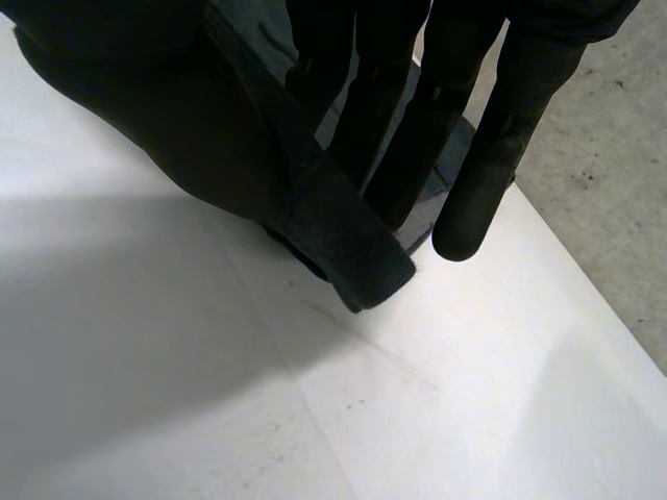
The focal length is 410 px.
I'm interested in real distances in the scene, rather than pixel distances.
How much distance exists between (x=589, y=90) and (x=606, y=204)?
150mm

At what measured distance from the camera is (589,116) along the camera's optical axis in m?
0.531

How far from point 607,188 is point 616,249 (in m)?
0.082

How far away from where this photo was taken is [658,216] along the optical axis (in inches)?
19.81

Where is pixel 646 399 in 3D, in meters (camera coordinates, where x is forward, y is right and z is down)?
(0.395, 0.307, 0.149)

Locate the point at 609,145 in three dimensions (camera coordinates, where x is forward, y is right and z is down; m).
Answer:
(0.523, 0.359, -0.130)

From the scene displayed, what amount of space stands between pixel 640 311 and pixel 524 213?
197 millimetres

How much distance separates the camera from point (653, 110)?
0.492 m

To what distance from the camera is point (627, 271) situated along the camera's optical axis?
0.530 meters

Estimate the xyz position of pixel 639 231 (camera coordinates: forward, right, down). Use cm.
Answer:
(51.7, 39.4, -1.9)

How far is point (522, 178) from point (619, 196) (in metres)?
0.120

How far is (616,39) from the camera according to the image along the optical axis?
50.3 cm

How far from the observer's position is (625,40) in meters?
0.498

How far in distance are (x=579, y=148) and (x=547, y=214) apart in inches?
3.74

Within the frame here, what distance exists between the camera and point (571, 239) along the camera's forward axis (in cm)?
56.3

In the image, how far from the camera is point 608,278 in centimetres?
54.4

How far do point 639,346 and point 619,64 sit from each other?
35.6 cm

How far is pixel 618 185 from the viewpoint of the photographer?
0.523m
